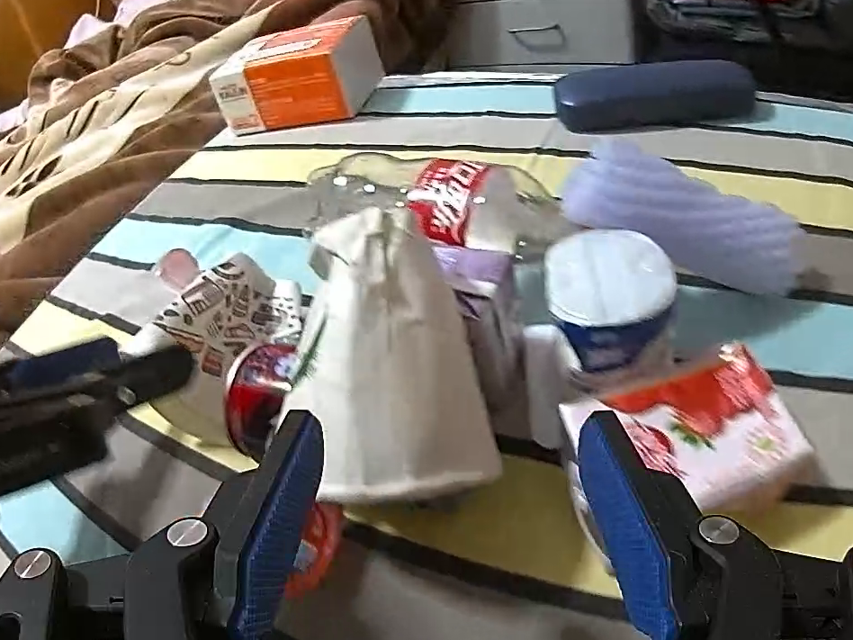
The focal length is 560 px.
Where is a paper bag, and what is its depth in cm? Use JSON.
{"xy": [385, 362], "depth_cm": 14.5}
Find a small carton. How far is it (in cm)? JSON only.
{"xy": [315, 73], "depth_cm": 41.3}
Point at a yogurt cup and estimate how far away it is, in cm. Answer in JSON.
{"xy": [610, 280], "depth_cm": 17.6}
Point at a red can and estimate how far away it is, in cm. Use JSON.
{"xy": [260, 378], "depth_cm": 18.7}
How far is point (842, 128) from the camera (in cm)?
30.7
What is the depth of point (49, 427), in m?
0.120
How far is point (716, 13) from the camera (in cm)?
63.5
